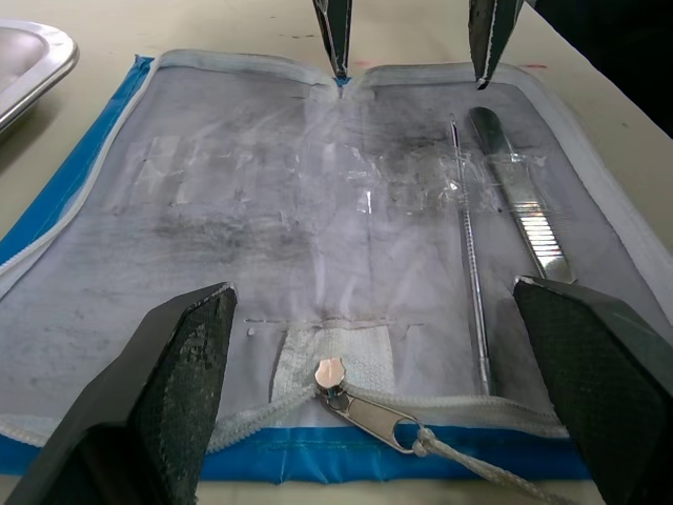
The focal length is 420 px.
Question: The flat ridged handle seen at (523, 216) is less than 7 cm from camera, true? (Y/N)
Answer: N.

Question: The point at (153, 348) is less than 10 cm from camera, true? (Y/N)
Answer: Y.

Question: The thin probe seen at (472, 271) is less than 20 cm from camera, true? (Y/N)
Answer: Y.

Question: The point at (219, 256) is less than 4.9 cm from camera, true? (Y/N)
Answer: N.

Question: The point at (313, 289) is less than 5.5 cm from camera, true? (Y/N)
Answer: N.

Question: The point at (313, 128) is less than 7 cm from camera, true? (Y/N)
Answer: N.

